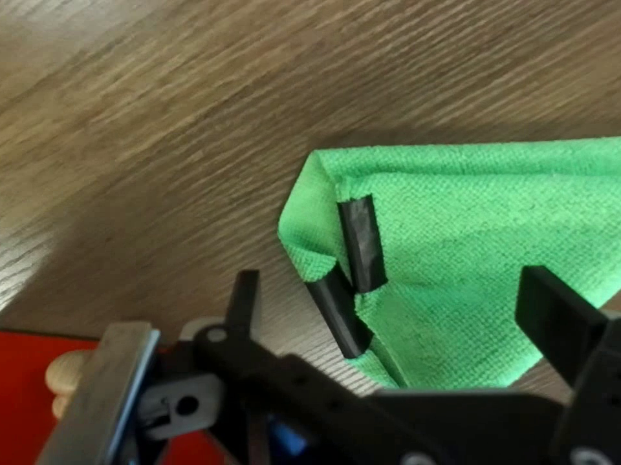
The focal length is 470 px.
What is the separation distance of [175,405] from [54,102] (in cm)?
14.2

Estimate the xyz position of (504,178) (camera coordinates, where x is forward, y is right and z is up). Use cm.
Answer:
(19.6, 8.0, 2.2)

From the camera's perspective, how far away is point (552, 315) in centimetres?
13.8

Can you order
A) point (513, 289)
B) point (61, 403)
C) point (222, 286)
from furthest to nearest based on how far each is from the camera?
point (222, 286), point (513, 289), point (61, 403)

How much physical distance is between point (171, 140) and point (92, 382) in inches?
4.85

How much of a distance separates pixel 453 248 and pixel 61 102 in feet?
0.563

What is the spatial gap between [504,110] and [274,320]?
0.143 m

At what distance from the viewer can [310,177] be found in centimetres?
20.4

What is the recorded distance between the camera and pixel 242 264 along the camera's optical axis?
0.222m

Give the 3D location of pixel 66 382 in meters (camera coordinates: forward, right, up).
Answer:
(0.173, -0.089, -0.055)

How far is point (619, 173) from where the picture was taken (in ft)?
0.660

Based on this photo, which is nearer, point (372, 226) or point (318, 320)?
point (372, 226)

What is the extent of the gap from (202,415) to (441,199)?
13.2 cm

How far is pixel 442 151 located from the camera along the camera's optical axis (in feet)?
0.646

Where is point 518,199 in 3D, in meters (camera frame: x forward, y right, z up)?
(0.196, 0.086, 0.013)

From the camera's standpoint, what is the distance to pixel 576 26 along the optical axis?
19.1cm

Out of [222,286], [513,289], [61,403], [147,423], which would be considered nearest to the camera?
[147,423]

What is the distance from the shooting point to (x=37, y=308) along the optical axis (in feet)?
0.732

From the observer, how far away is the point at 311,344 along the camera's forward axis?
24.3cm

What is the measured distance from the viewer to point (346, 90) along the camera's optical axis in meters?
0.194

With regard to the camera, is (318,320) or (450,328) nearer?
(450,328)

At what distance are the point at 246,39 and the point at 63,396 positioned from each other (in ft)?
0.501
